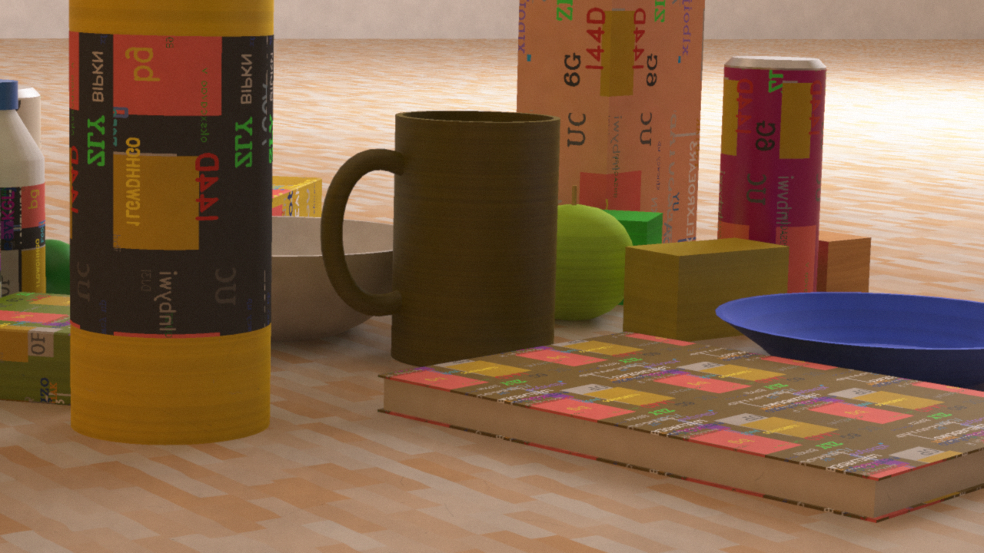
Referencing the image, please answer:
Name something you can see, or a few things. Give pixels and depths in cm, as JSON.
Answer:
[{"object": "block", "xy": [697, 285], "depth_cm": 102.6}, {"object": "mug", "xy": [460, 233], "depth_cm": 93.0}]

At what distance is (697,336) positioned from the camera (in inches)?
40.58

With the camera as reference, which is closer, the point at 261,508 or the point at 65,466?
the point at 261,508

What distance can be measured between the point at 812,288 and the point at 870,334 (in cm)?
9.7

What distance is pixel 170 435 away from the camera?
0.781m

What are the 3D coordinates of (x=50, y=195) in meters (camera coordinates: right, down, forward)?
(-0.332, -0.061, 1.593)

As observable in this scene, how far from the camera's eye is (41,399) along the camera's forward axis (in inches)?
33.39

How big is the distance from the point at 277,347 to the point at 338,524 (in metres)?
0.317

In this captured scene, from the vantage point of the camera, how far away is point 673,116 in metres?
1.229

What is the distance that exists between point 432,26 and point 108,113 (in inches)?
179.18

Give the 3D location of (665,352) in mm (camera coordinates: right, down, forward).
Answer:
(74, 33, 911)

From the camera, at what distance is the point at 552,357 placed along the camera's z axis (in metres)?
0.894

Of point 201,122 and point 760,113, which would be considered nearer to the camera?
point 201,122

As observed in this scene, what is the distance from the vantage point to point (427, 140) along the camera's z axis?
0.931m

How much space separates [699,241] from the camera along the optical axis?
1073mm

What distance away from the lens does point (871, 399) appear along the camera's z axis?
82.1 centimetres

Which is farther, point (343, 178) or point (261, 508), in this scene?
point (343, 178)

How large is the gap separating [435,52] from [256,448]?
12.127 ft
